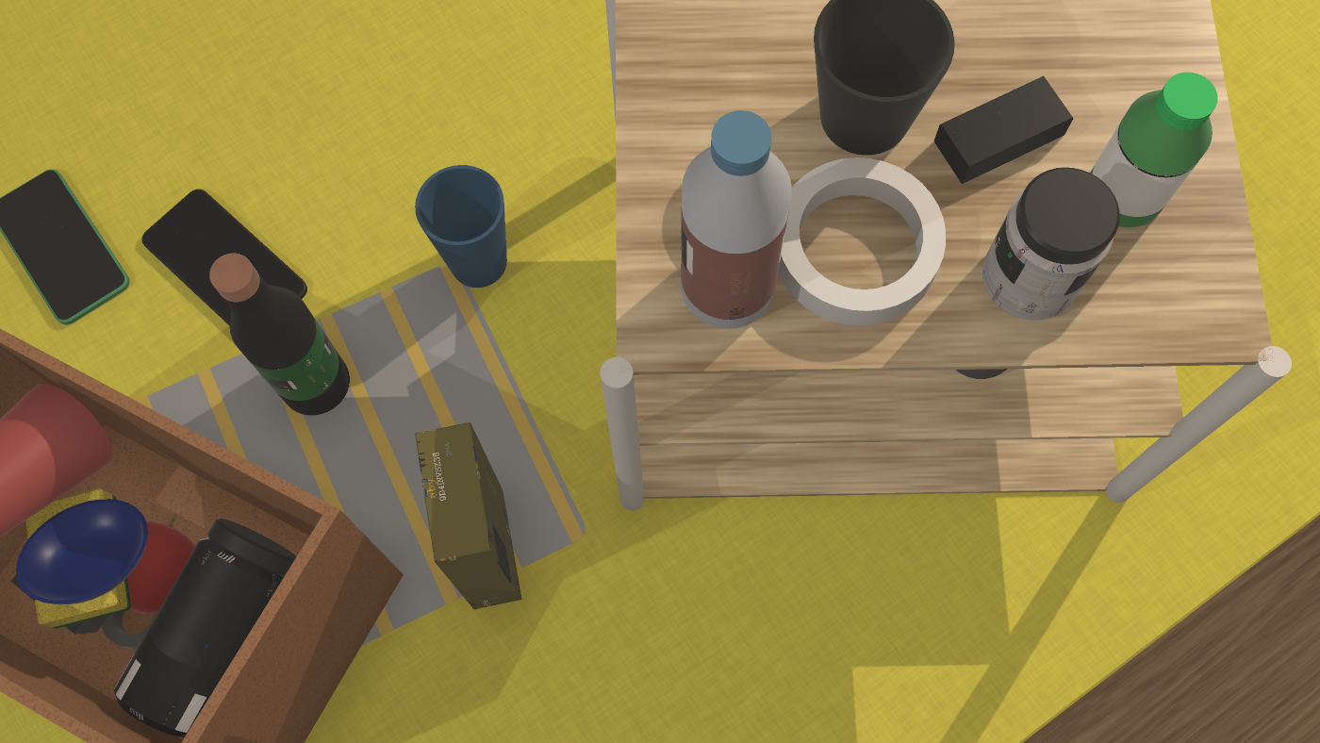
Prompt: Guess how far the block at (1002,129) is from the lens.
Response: About 85.3 cm.

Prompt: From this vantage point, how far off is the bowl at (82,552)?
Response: About 95.5 cm.

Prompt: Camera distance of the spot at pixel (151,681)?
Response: About 93.9 cm.

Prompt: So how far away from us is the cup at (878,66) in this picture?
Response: About 87.7 cm.

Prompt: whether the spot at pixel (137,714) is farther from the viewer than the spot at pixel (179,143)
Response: No.

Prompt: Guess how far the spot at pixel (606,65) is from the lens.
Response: About 125.9 cm.

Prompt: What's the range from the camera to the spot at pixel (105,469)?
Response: About 112.9 cm.

